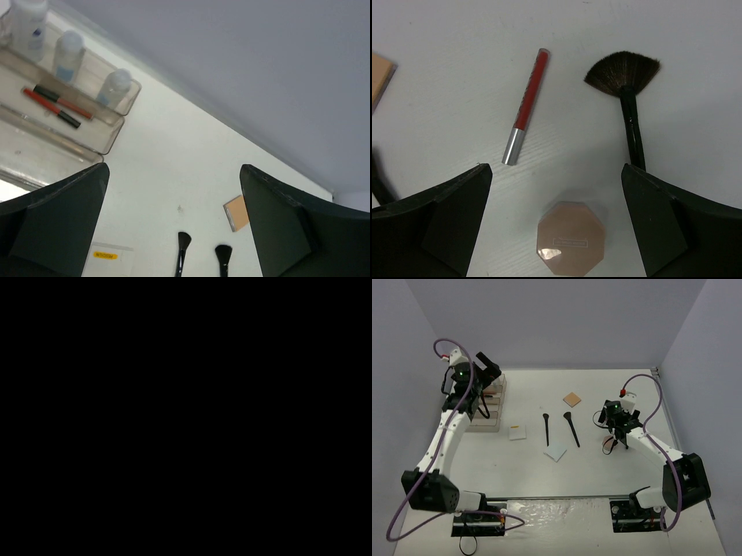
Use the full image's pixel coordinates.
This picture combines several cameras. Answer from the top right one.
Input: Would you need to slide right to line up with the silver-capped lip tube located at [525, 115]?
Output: no
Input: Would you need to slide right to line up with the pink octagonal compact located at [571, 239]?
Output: yes
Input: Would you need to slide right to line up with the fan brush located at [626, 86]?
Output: yes
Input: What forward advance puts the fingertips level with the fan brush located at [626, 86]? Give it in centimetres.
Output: I'd say 11.6 cm.
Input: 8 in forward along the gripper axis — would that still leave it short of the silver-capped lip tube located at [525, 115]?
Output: no
